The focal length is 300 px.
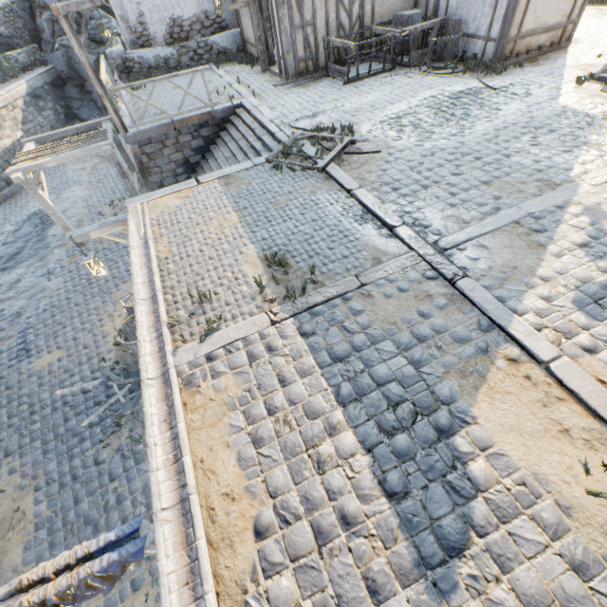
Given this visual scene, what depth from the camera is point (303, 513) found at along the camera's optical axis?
2.78 meters

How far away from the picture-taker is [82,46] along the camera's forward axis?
8.10 meters

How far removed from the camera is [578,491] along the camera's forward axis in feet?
8.67

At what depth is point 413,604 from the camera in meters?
2.33

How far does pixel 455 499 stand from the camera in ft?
8.90

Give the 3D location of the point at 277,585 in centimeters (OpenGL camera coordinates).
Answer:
(-21, -232, -249)

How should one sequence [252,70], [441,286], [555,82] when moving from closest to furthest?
[441,286] < [555,82] < [252,70]

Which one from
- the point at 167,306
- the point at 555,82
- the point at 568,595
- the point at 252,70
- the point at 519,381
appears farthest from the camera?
the point at 252,70

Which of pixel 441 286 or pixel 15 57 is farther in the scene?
pixel 15 57

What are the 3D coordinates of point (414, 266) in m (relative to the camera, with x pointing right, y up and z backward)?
(1.68, 0.55, -4.56)

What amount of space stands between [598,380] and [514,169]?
4438mm

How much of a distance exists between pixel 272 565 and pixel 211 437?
1.30 meters

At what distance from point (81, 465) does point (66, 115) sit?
2257 cm

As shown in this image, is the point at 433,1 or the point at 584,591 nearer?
the point at 584,591

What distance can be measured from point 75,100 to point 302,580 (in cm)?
2644

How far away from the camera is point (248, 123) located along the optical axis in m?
9.48

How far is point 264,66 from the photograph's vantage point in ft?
40.2

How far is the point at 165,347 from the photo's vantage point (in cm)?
407

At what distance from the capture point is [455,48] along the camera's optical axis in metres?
10.0

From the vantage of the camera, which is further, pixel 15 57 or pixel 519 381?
pixel 15 57

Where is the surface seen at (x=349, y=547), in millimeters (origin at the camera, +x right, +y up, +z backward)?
(393, -2084, -2590)

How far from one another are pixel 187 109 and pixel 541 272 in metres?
10.9

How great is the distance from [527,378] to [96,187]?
60.6ft
